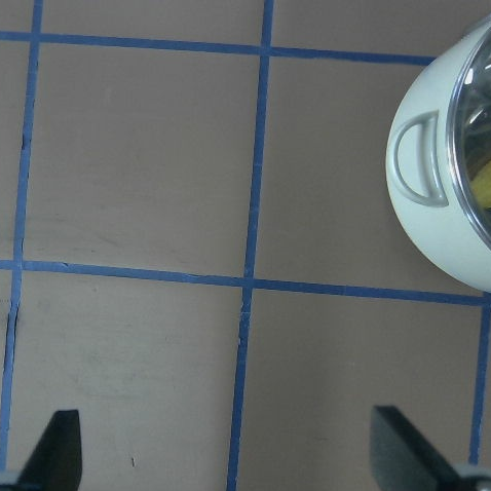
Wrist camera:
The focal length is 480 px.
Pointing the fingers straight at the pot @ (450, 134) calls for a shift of 18.0 cm right and 12.0 cm up.
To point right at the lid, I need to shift 25.6 cm right and 15.3 cm up.
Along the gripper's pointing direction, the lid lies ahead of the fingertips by 28.6 cm.
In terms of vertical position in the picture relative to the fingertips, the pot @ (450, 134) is further up.
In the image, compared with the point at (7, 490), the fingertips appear higher.
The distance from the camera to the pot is 34.3 cm.
